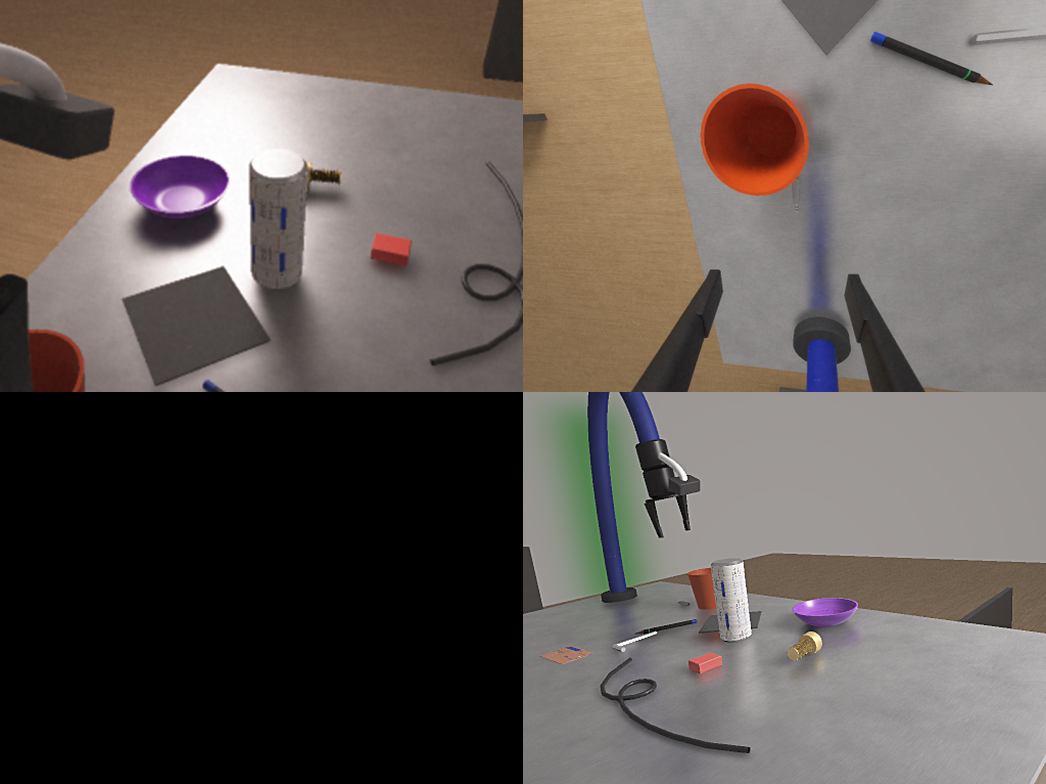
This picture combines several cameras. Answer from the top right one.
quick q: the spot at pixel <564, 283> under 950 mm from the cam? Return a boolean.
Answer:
false
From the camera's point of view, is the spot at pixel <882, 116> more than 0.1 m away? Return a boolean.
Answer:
true
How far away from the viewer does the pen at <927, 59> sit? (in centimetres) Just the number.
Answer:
20.0
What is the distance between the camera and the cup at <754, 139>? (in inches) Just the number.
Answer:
9.9
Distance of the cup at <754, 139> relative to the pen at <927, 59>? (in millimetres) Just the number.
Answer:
180
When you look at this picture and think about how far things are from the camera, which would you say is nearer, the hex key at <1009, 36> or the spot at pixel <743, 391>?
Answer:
hex key at <1009, 36>
